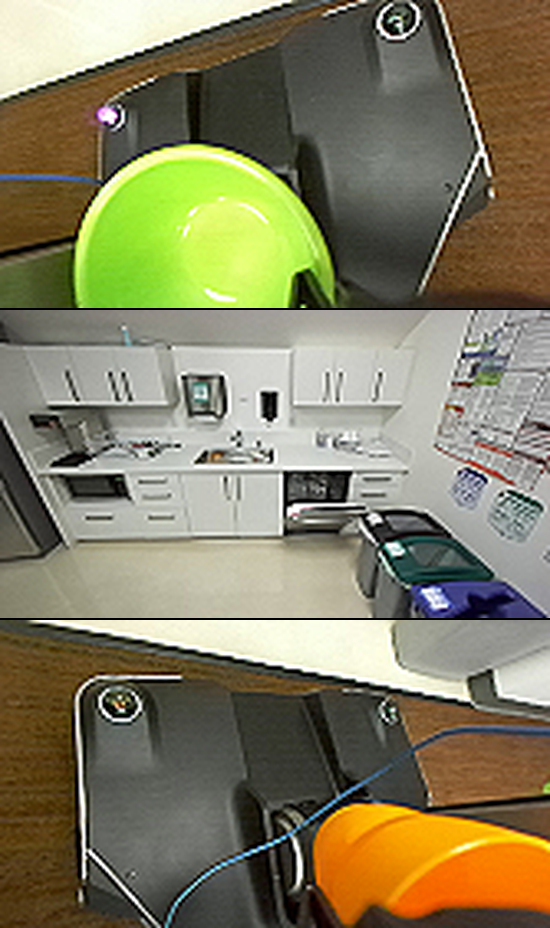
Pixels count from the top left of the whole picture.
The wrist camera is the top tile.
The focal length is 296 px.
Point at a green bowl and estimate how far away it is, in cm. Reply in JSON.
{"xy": [201, 234], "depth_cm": 17.6}
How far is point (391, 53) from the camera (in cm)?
40.3
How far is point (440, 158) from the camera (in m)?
0.360
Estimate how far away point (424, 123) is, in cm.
37.6
